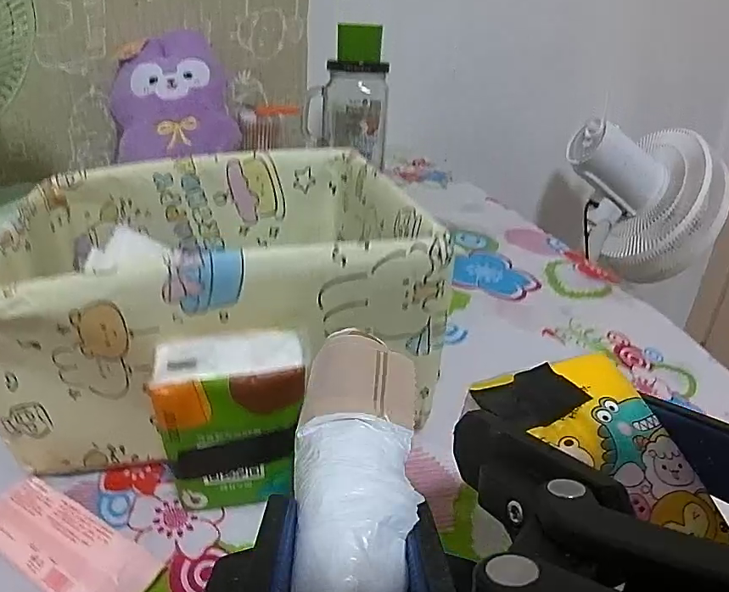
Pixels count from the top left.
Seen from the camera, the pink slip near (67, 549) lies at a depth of 15.5 cm.
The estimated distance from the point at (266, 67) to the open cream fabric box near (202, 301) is 56.8 cm.
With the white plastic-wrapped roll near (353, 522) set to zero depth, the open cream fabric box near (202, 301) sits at 7.5 cm.
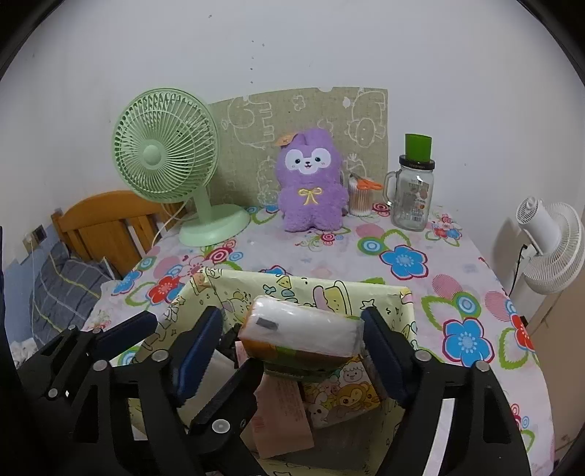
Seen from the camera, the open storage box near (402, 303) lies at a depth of 15.5 cm.
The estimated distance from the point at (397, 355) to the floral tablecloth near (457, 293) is 27.4 cm.
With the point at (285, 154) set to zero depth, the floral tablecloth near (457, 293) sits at -17.4 cm.
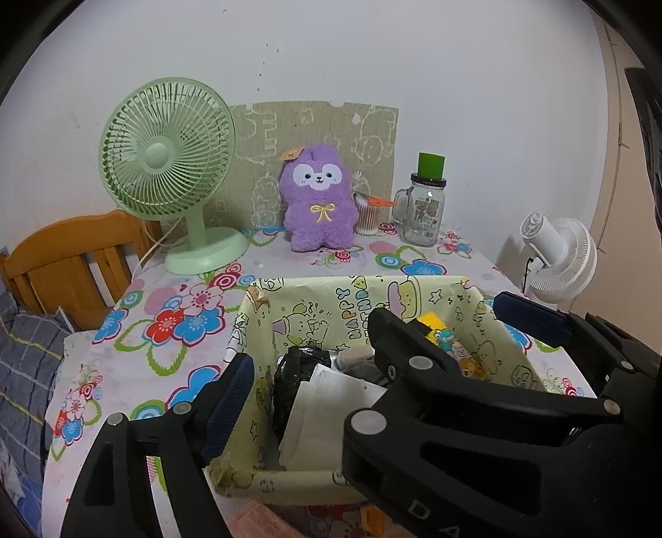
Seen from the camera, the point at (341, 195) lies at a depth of 45.6 cm.
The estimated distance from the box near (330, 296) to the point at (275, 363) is 8.3 cm.
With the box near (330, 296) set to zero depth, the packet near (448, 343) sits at -3.1 cm.
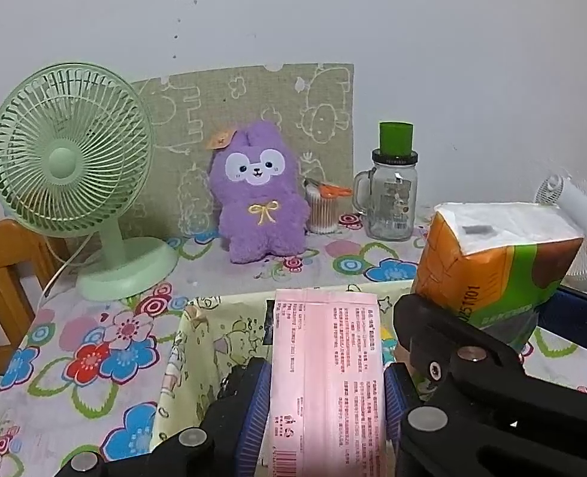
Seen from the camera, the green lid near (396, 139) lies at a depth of 52.0 cm.
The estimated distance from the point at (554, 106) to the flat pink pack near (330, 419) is 92.5 cm.
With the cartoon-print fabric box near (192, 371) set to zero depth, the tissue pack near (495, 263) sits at -15.9 cm.
